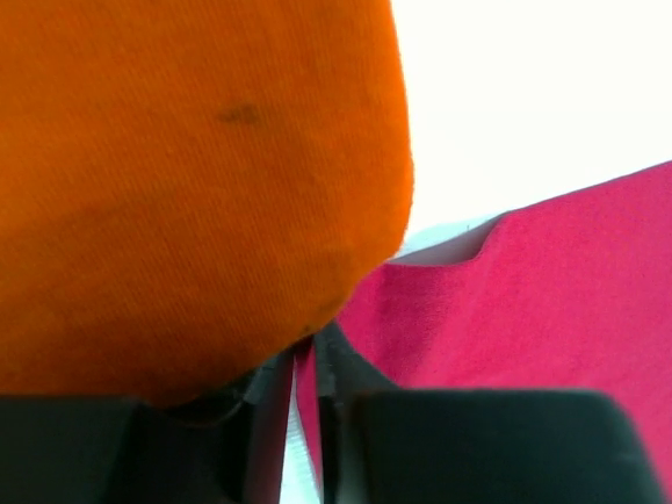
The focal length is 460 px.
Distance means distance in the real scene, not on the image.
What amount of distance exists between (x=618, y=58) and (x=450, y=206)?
0.075 m

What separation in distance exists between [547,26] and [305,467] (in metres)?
0.174

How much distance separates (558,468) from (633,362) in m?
0.222

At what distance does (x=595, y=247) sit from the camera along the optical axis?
0.593 ft

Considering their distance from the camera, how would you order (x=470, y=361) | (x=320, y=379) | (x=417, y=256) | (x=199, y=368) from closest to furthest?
(x=199, y=368)
(x=320, y=379)
(x=417, y=256)
(x=470, y=361)

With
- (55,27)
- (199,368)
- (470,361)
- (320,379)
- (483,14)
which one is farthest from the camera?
(470,361)

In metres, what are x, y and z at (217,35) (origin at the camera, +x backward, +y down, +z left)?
(-0.047, -0.023, 0.012)

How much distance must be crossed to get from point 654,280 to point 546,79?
109 mm

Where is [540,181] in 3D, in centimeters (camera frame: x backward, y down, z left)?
(-16.3, -2.5, -7.2)

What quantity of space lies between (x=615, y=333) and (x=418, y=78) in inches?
5.85

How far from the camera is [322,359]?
9.9cm

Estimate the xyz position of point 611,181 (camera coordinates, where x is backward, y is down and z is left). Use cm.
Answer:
(-17.3, -2.6, -10.3)

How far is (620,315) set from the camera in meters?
0.199

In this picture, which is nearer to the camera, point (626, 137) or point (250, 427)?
point (250, 427)

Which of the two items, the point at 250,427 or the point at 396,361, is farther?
the point at 396,361

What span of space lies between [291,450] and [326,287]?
11.9 cm

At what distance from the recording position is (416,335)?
0.166m

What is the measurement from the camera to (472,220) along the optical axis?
0.158m

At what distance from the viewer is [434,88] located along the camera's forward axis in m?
0.136

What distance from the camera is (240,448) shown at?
0.064 meters

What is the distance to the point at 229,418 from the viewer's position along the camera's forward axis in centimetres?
6.1

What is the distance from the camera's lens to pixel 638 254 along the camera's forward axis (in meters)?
0.190

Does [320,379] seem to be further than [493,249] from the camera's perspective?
No
